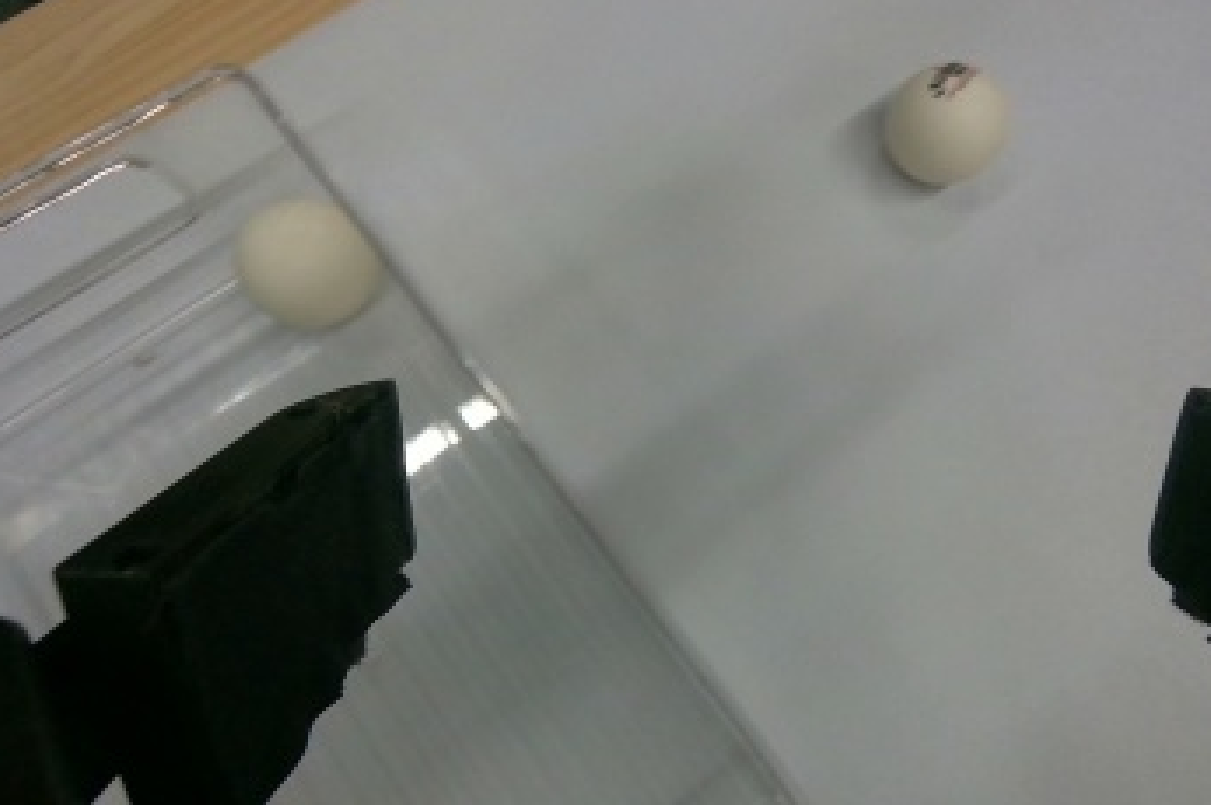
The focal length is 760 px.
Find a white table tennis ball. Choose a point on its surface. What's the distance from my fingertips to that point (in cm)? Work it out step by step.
Where the fingertips would meet: at (775, 435), depth ≈ 11.4 cm
White table tennis ball: at (950, 106), depth ≈ 24.2 cm
Forward = object depth - fingertip depth = 24.2 - 11.4 = 12.8 cm
Right of the fingertips ≈ 6.7 cm
Down from the fingertips ≈ -9.7 cm
Distance = sqrt(forward^2 + right^2 + down^2) = sqrt(12.8^2 + 6.7^2 + (-9.7)^2) = 17.4 cm
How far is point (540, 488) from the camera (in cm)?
24.4
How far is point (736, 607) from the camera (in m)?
0.236
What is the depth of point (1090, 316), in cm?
26.5
